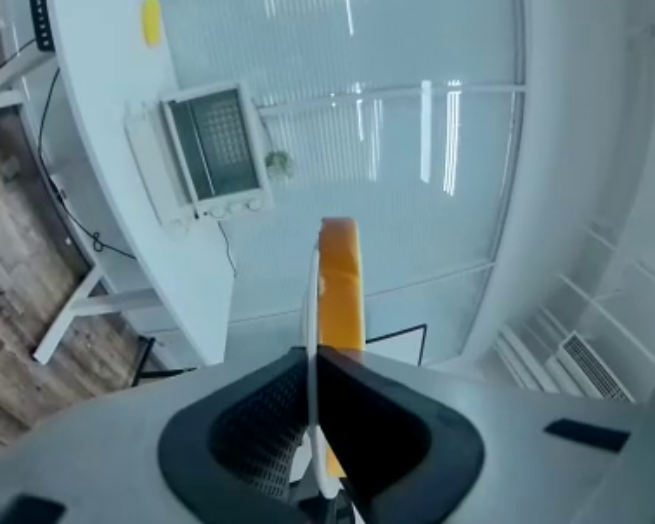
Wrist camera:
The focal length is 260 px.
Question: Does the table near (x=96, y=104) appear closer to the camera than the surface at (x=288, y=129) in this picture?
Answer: yes

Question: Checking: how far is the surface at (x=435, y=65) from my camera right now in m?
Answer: approx. 0.877 m

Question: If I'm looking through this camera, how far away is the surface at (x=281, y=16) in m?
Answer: approx. 0.675 m

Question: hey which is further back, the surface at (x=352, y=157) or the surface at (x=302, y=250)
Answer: the surface at (x=302, y=250)

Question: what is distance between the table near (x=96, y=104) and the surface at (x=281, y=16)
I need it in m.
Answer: approx. 0.741 m

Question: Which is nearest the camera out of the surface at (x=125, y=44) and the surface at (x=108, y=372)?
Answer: the surface at (x=125, y=44)

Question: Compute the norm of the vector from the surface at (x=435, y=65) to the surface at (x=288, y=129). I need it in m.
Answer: approx. 0.691 m

